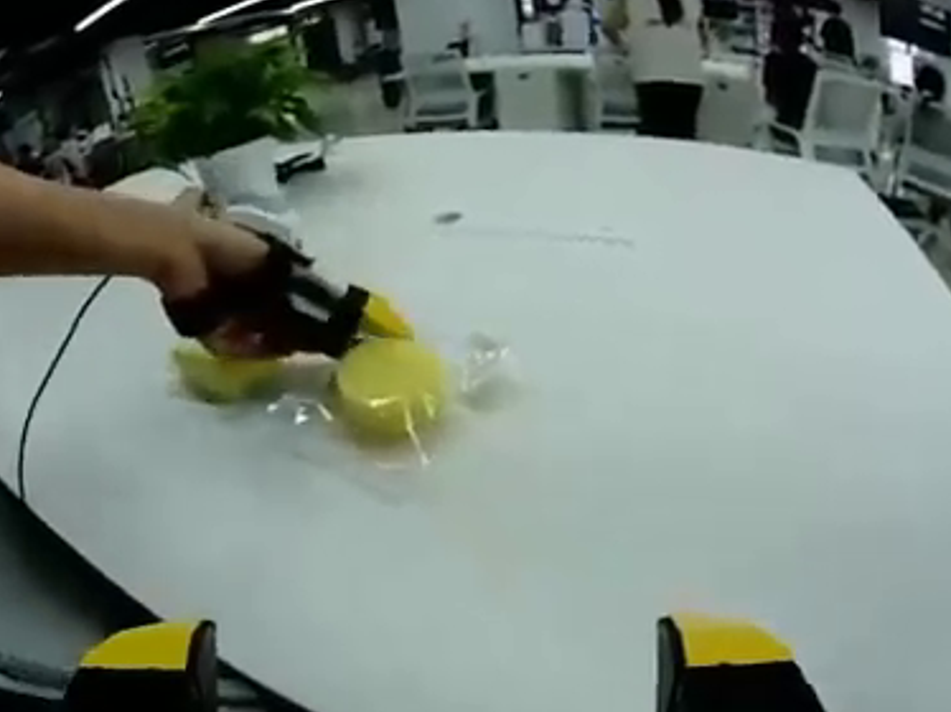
If both were the same real size, which would look bigger in the photo: the round yellow block at (387,380) or the potted plant?
the round yellow block

In a per-half count of items, which half's total, right or left, does the potted plant not add to?
right

After turning this image 90 degrees to the left, is the potted plant in the top or bottom half?
bottom

Suppose you list the objects from nearest to farthest relative to the camera. Is the round yellow block at (387,380) listed earlier than the potted plant?
yes

